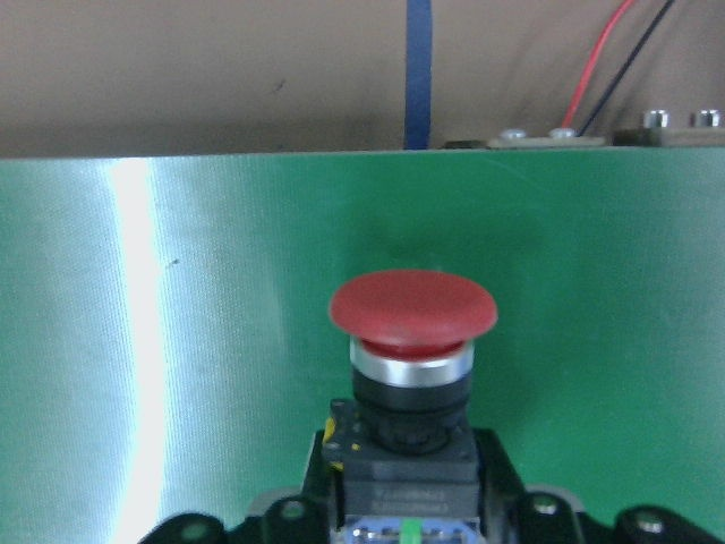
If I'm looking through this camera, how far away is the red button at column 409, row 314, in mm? Approx. 128 mm
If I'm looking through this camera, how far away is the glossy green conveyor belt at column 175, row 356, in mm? Approx. 168 mm
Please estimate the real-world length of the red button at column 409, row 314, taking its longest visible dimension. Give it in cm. Approx. 4.2 cm
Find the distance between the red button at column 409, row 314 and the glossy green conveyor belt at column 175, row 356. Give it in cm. Approx. 8.3 cm
